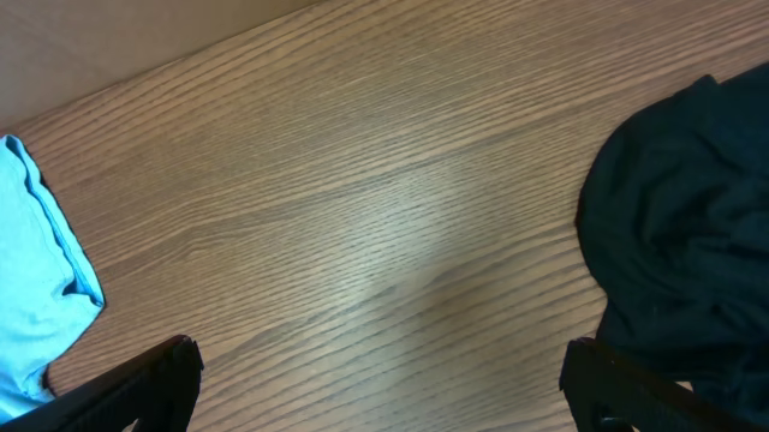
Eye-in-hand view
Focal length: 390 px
Depth to the fabric located at (52, 299), please.
33.6 centimeters
From the wrist camera view, is the fabric located at (52, 299) on the gripper's left side? Return a boolean.
True
